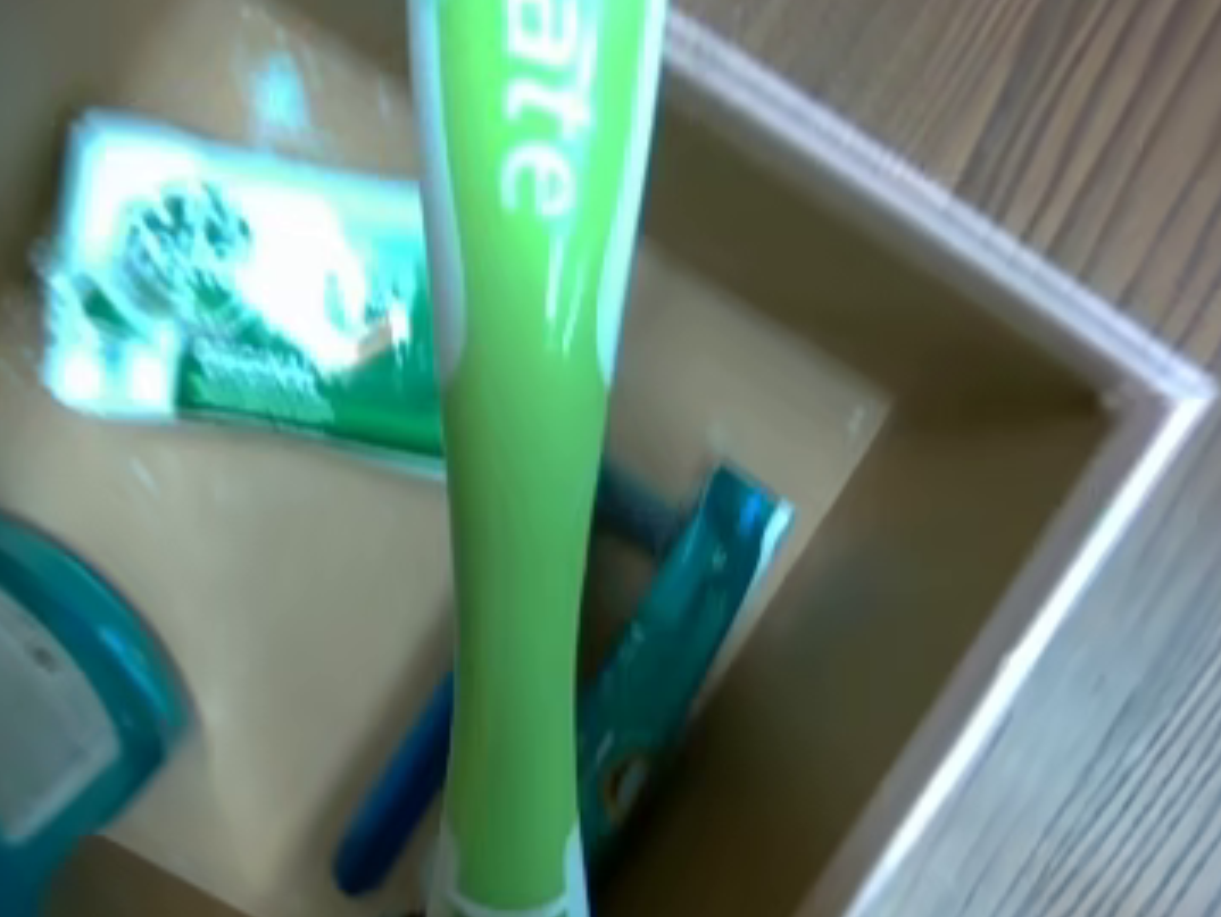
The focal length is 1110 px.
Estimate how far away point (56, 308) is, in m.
0.216
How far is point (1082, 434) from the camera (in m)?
0.167
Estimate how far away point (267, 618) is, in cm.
25.2
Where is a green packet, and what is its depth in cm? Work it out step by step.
Pixel: (233, 267)
Edge pixels: (233, 419), (272, 159)
Size in pixels = √((272 - 233)² + (419 - 159)²) = 263 px
Physical size ≈ 5.0 cm
Distance = focal length · physical size / size in pixels = 1110 · 5.0 / 263 = 21.1 cm
